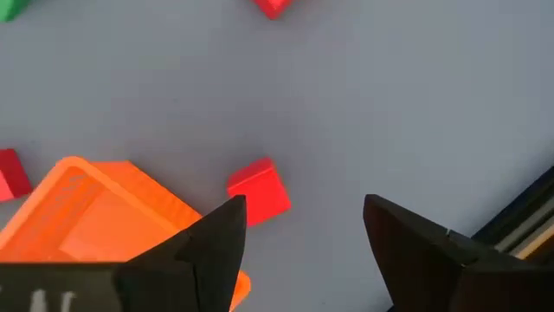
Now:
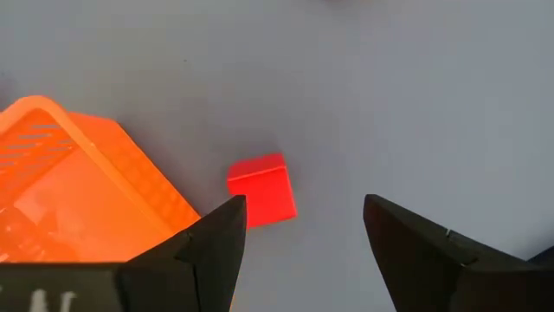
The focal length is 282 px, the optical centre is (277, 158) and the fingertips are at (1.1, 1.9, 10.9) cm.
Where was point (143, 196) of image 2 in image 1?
[162, 215]
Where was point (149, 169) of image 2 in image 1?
[163, 193]
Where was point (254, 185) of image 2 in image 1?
[249, 188]
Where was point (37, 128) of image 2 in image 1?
[72, 181]
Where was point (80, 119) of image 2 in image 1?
[103, 165]
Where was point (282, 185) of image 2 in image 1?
[275, 184]
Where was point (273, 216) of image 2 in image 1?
[270, 211]
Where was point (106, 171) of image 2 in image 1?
[130, 201]
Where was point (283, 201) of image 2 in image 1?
[278, 197]
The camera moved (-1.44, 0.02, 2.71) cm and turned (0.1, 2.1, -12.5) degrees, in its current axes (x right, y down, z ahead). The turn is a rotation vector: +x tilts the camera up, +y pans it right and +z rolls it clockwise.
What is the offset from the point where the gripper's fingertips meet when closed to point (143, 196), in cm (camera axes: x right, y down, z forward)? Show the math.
Same point in image 1: (162, 215)
Lens distortion: small
With the camera's turn undone = (162, 215) rotated by (-0.1, -2.1, 12.5) degrees = (140, 189)
Shift in y = 189 − 196 = -7 px, too small to triangulate
Estimated depth ≈ 10.9 cm
Right of the camera = (x − centre x) × depth ÷ focal length = (143 − 277) × 10.9 ÷ 282 = -5.2 cm
Down from the camera = (y − centre y) × depth ÷ focal length = (196 − 158) × 10.9 ÷ 282 = 1.5 cm
Offset = (right, down, depth) − fingertips = (-5.2, 1.5, 10.9) − (1.1, 1.9, 10.9) = (-6.3, -0.4, 0.0) cm
Between the fingers? no
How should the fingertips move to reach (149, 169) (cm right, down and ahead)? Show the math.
Same point in image 1: (163, 193)
Lens distortion: small
With the camera's turn undone = (163, 193) rotated by (-0.1, -2.1, 12.5) degrees = (146, 167)
Shift in x = 146 − 149 = -3 px, too small to triangulate
Estimated depth ≈ 13.9 cm
Right of the camera = (x − centre x) × depth ÷ focal length = (149 − 277) × 13.9 ÷ 282 = -6.3 cm
Down from the camera = (y − centre y) × depth ÷ focal length = (169 − 158) × 13.9 ÷ 282 = 0.5 cm
Offset = (right, down, depth) − fingertips = (-6.3, 0.5, 13.9) − (1.1, 1.9, 10.9) = (-7.4, -1.4, 3.0) cm
Between the fingers? no
